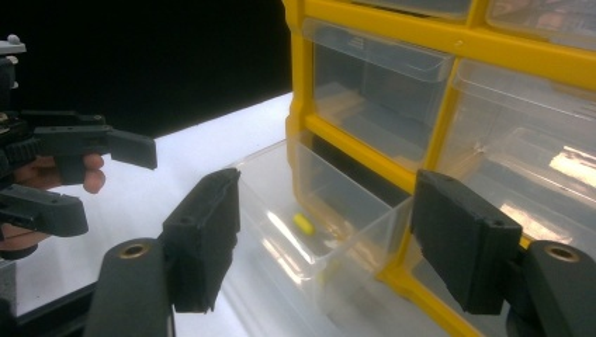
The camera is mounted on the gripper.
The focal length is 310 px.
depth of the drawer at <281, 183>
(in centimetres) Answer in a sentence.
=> Along the camera's viewing axis, the drawer at <281, 183> is 29.5 centimetres out.
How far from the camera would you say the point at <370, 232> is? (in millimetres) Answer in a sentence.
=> From the viewpoint of this photo, the point at <370, 232> is 199 millimetres away.
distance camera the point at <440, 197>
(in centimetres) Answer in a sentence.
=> The point at <440, 197> appears at a camera distance of 8.3 centimetres.
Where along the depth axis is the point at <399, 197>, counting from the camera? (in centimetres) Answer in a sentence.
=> The distance from the camera to the point at <399, 197> is 22.7 centimetres.
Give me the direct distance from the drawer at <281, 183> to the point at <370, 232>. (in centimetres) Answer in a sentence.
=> The direct distance between the drawer at <281, 183> and the point at <370, 232> works out to 11.8 centimetres.
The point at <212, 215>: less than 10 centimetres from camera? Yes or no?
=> yes
